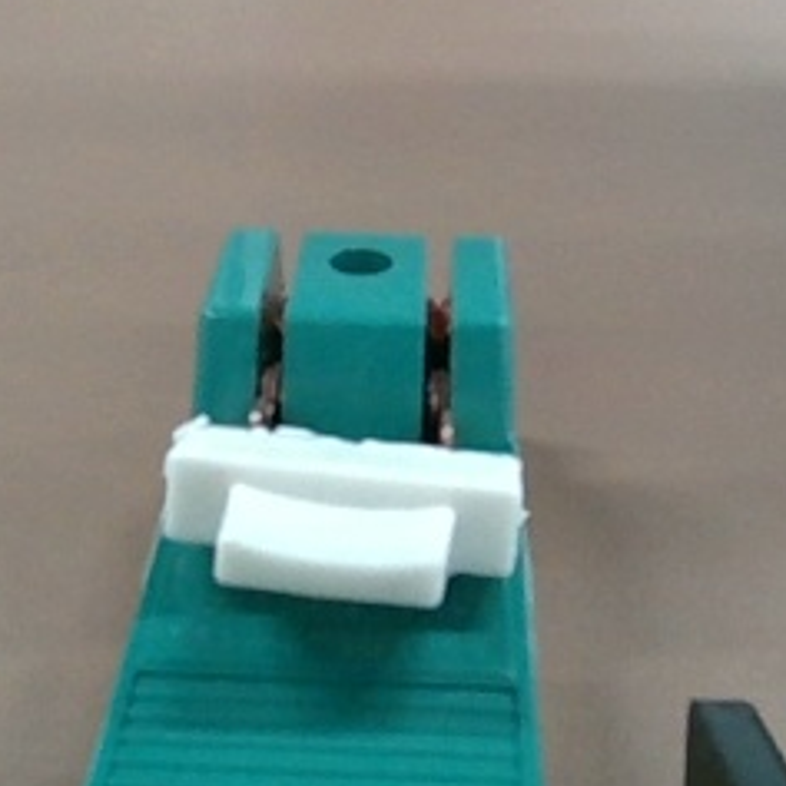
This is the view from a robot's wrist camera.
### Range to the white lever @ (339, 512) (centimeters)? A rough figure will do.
~14 centimeters

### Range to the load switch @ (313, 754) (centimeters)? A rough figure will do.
~12 centimeters

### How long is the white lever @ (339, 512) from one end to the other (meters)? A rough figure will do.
~0.04 meters

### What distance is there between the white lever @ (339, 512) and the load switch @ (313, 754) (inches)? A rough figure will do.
~1 inch

